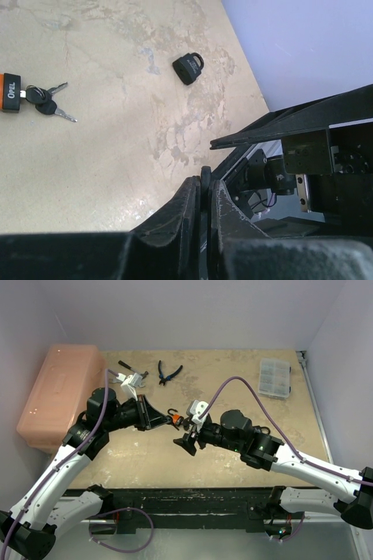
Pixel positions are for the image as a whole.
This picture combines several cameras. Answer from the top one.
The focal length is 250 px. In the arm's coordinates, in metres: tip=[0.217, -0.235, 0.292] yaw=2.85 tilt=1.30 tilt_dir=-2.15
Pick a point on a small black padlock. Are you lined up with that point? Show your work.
Small black padlock: at (189, 67)
Where the gripper would land if it went straight down: (60, 208)
Gap right in the picture ≈ 0.174 m
Gap up in the picture ≈ 0.296 m
Picture right, in the arm's axes = (cos(yaw), sin(yaw)) = (cos(2.85), sin(2.85)) = (-0.958, 0.287)
Picture up, in the arm's axes = (-sin(yaw), cos(yaw)) = (-0.287, -0.958)
Move = gap right * picture right + gap up * picture up = 0.174 * (-0.958, 0.287) + 0.296 * (-0.287, -0.958) = (-0.252, -0.234) m
New position = tip + move = (0.217, -0.235) + (-0.252, -0.234) = (-0.035, -0.469) m
Length of the move = sqrt((-0.252)^2 + (-0.234)^2) = 0.344 m
Lined up (within 0.02 m)? 0.344 >= 0.02, so no
